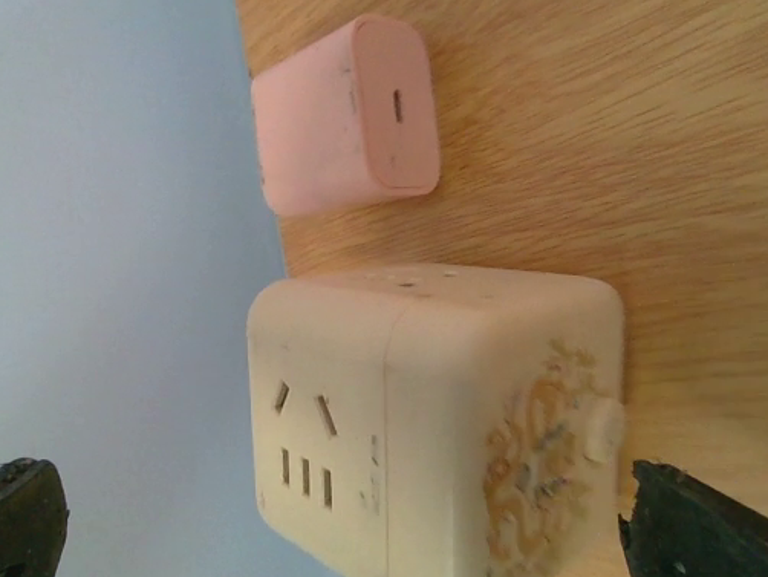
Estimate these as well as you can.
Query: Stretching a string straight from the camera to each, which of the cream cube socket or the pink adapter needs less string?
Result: the cream cube socket
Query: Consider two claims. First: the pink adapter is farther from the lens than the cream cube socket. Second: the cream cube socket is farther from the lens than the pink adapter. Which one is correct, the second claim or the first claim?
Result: the first claim
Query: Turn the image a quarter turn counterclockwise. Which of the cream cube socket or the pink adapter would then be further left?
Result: the pink adapter
